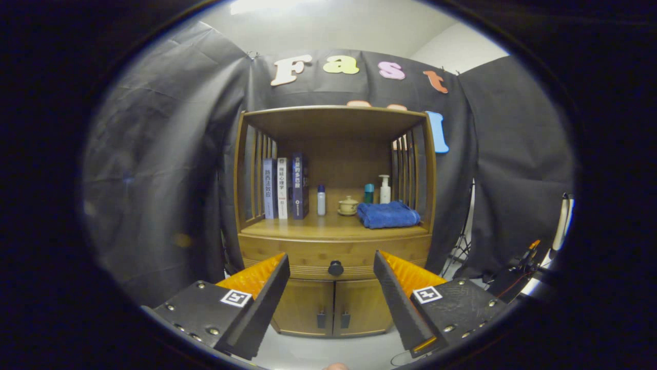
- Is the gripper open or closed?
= Open
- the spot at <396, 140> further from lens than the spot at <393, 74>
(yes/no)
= No
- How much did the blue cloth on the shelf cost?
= Can't tell from the photo
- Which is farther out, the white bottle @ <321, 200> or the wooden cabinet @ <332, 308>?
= white bottle
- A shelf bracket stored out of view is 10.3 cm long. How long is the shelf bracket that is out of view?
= 10.3 cm
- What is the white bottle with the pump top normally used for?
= Dispensing liquid, such as soap or lotion
